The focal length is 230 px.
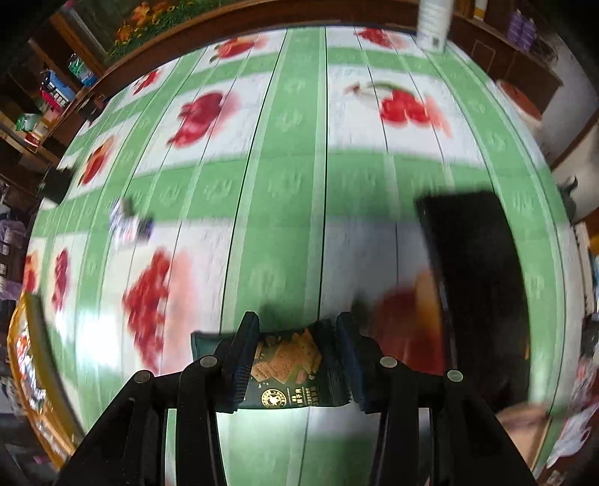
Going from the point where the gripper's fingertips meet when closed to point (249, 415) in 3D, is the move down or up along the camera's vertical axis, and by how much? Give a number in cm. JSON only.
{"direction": "down", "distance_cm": 6.3}

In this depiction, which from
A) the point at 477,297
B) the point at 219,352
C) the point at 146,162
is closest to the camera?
the point at 219,352

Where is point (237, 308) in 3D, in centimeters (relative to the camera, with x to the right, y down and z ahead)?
(-3.6, 3.2, 13.8)

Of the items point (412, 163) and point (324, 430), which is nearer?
point (324, 430)

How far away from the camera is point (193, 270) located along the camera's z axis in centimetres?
14.9

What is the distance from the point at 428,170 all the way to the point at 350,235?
8.2cm

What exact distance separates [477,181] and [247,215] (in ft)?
0.590

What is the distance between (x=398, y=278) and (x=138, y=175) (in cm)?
25.5

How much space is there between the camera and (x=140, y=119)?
226 mm

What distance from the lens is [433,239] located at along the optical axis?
0.400 ft

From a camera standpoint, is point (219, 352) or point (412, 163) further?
point (412, 163)

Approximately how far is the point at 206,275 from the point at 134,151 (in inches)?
7.86

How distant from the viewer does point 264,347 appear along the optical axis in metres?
0.123

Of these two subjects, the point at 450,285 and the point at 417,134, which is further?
the point at 417,134

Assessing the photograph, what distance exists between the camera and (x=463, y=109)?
150 mm

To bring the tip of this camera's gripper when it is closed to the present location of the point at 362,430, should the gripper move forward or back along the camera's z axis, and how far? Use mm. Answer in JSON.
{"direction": "back", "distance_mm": 23}

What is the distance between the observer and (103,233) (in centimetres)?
18.0

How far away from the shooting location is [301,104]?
174mm

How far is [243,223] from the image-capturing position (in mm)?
152

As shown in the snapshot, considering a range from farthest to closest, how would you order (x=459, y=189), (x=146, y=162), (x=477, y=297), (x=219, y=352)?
1. (x=146, y=162)
2. (x=459, y=189)
3. (x=477, y=297)
4. (x=219, y=352)

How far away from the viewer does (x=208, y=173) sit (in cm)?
16.9

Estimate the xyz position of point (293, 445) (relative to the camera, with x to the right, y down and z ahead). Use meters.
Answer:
(-0.001, 0.119, 0.110)

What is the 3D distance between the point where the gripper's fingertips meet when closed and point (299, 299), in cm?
1.3

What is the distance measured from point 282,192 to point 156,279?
11.5 centimetres

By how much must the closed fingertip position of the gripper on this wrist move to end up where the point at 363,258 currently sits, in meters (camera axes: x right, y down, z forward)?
(0.039, -0.036, 0.004)

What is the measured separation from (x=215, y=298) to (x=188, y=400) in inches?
3.51

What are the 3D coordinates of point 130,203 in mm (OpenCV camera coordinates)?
(-164, -54, 180)
